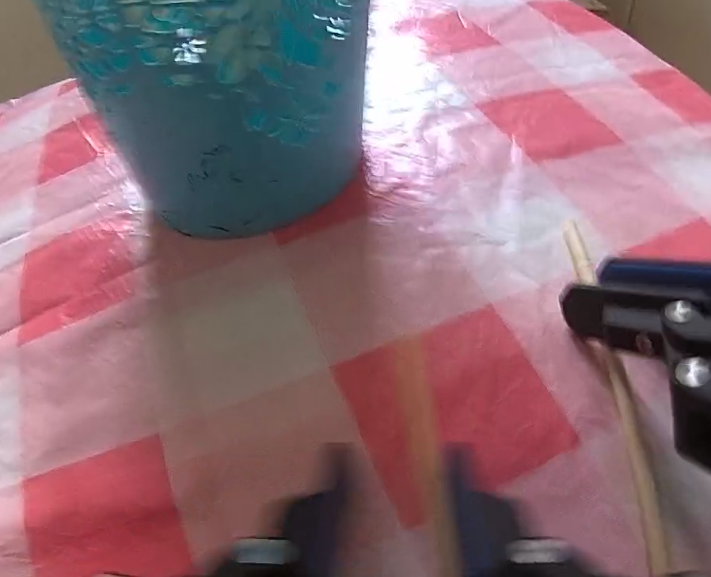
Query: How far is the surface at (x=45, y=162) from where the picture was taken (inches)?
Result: 9.2 in.
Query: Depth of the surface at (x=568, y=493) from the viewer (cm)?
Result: 11.5 cm.
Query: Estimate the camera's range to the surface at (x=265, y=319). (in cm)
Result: 16.0 cm.
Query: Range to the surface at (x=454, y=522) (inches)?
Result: 3.4 in.
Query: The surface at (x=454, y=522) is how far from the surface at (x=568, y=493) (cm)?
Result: 4.9 cm.
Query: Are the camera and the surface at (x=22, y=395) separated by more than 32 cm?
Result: No.
